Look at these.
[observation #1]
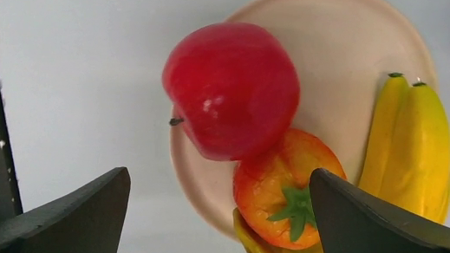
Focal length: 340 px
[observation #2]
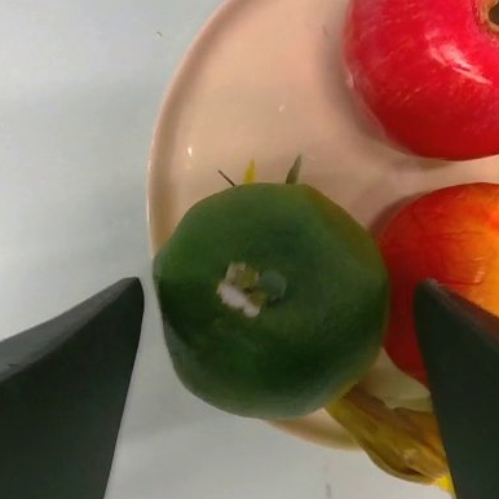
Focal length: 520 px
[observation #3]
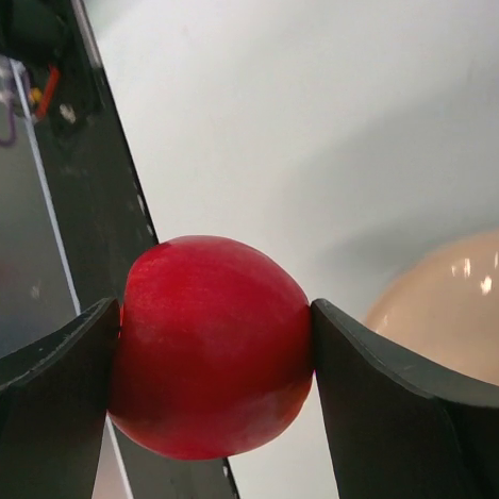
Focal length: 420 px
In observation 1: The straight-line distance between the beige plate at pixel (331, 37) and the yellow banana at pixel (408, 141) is 9.0 cm.
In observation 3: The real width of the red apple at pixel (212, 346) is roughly 5.8 cm.
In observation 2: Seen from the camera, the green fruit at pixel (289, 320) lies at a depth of 13.4 cm.
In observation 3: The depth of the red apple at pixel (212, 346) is 11.5 cm.
